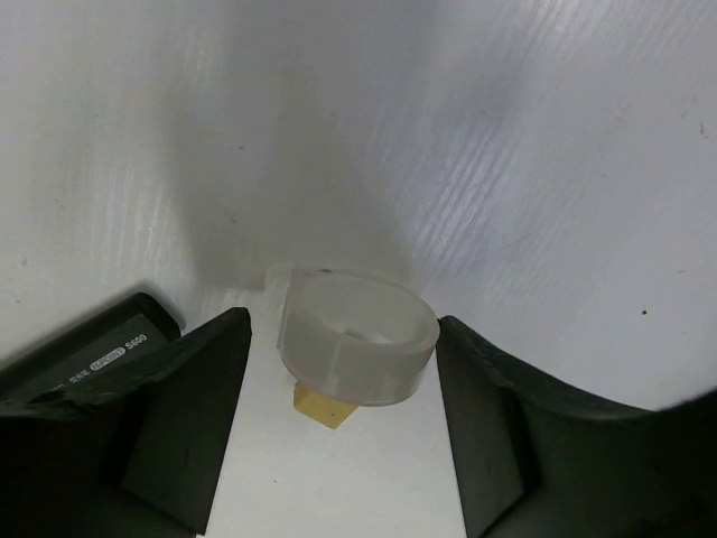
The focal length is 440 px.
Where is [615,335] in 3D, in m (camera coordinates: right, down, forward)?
(0.114, 0.028, 0.194)

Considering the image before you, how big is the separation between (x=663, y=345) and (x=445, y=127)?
0.150m

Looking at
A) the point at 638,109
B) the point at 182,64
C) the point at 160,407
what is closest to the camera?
the point at 160,407

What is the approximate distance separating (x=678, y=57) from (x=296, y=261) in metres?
0.144

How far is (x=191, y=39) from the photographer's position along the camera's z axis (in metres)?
0.124

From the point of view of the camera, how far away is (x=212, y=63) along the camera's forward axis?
0.127 metres

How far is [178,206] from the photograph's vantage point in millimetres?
145

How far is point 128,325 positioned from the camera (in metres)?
0.150

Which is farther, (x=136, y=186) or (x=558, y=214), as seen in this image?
(x=558, y=214)

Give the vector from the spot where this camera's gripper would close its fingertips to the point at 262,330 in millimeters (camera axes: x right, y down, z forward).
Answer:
(-31, 5, 21)

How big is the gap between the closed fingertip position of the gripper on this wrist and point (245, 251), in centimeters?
4.2

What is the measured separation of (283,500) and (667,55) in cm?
24.1

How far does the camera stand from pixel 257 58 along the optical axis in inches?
5.04

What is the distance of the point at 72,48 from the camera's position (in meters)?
0.121

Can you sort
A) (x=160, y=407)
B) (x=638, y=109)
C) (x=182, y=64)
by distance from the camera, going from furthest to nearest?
(x=638, y=109), (x=182, y=64), (x=160, y=407)

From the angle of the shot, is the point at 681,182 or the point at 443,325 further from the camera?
the point at 681,182

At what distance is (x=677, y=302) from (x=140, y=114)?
0.221 metres

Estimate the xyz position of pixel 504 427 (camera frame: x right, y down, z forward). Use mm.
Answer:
(26, 28, 78)

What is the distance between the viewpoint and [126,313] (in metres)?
0.151

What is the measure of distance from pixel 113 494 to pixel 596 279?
17.8cm

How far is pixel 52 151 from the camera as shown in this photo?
0.133m

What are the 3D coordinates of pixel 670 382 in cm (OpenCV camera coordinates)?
(15.2, 5.4, 21.2)

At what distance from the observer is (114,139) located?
0.436ft

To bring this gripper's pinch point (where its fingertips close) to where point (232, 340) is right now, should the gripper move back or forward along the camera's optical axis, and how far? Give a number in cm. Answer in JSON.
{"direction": "back", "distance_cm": 1.9}

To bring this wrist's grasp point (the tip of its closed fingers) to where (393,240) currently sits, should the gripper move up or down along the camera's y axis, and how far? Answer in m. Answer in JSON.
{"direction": "up", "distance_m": 0.028}

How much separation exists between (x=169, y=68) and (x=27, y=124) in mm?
46

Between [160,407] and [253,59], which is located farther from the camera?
[253,59]
